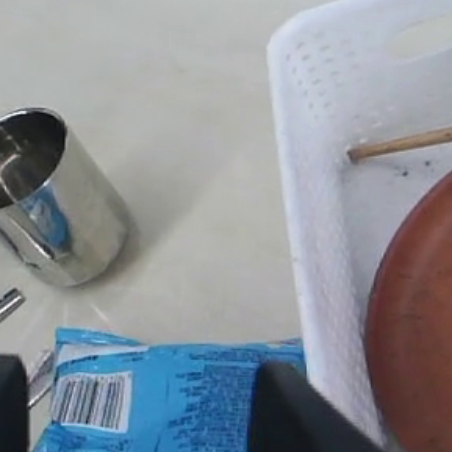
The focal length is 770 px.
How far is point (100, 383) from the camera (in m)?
0.341
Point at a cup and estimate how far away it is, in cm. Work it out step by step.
Pixel: (63, 219)
Edge pixels: (3, 241), (88, 156)
Apparent span = sqrt((88 - 3)^2 + (241 - 156)^2) = 120 px
Real span ≈ 6.0 cm
Depth = focal length * real span / apparent span = 770 * 6.0 / 120 = 38.5 cm
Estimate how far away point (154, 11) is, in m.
0.532
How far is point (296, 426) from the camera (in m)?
0.094
